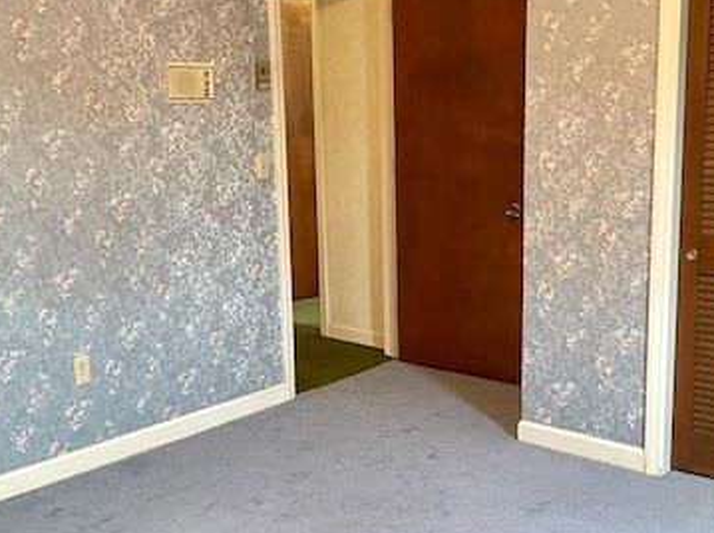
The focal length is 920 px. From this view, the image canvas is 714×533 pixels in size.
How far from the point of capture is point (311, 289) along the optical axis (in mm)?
6604

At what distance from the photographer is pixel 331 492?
3.36 meters

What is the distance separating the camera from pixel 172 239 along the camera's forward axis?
12.7 feet

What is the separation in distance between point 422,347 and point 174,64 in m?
2.03

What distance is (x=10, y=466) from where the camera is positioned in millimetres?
3427

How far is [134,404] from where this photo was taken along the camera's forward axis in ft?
12.5

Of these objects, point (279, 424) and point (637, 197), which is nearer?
point (637, 197)

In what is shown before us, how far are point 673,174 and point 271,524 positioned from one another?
1862 mm

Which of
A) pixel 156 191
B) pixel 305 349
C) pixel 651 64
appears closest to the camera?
pixel 651 64

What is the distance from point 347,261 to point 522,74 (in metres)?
1.67

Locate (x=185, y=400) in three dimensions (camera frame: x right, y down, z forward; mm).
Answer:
(-737, 580, 3986)

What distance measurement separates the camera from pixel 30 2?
10.8 ft

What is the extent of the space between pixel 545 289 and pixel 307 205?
10.3 ft

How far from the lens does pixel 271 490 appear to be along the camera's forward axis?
3.39 m

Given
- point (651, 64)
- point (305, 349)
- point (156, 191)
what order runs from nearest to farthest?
1. point (651, 64)
2. point (156, 191)
3. point (305, 349)

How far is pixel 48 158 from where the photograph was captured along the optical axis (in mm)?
3410

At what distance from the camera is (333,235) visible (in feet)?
17.8

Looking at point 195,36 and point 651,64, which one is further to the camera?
point 195,36

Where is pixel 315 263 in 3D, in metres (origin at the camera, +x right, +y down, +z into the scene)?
(-0.30, -0.02, 6.63)

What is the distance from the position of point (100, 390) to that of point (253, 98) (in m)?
1.42

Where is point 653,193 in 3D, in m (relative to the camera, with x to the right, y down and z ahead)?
(1.07, -0.26, 3.25)

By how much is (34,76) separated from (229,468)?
1.64 metres
